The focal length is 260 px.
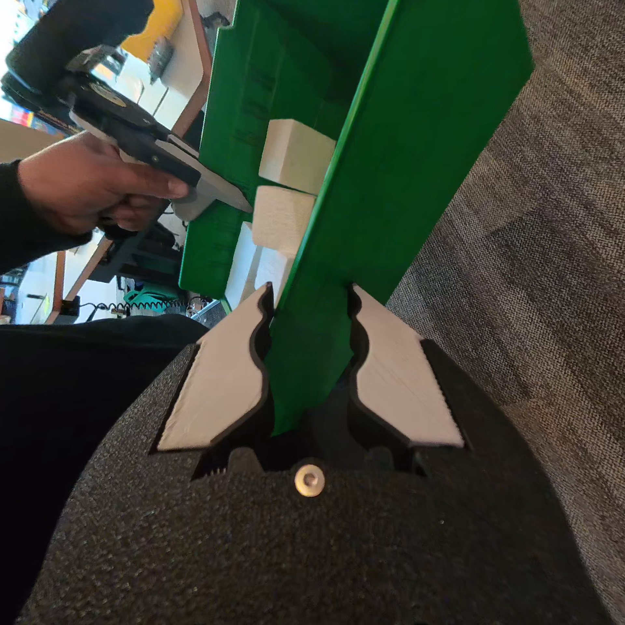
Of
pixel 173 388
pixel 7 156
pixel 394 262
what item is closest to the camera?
pixel 173 388

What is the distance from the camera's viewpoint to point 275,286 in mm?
238

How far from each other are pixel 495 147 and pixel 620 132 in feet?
0.926

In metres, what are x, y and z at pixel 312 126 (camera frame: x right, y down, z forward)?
(0.000, -0.191, 0.268)

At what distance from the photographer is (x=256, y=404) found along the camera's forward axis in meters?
0.071

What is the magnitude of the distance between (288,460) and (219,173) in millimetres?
283

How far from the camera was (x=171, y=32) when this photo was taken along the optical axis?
81.4 centimetres

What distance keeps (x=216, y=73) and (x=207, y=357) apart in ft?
0.835

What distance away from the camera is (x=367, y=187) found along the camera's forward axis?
12.1 cm

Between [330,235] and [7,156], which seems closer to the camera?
[330,235]

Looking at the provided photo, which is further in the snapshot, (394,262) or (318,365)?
(318,365)

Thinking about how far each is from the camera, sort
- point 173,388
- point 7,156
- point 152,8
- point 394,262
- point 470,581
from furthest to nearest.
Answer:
point 7,156, point 152,8, point 394,262, point 173,388, point 470,581

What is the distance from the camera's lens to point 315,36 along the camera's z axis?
215mm

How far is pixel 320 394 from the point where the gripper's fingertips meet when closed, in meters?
0.110

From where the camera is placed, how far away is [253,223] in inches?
9.59

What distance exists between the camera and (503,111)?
0.455 ft

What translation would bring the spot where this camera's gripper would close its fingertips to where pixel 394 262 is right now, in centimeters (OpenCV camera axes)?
(5.2, -1.8, 1.3)

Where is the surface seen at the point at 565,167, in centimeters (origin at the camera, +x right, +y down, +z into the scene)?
(73.2, -42.0, 75.9)

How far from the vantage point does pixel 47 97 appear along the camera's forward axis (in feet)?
0.647

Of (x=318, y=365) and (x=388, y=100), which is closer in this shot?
(x=388, y=100)

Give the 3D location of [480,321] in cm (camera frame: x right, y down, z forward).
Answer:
(53.5, 3.0, 83.6)

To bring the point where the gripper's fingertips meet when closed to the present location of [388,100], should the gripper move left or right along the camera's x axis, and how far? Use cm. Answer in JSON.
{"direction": "right", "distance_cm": 3.0}

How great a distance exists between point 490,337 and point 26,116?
3.891 m

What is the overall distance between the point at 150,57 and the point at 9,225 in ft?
3.021

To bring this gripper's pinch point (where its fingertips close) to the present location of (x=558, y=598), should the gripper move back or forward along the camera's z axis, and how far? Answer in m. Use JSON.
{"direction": "back", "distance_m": 0.113}

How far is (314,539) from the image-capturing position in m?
0.044

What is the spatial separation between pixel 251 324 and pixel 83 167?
235 mm
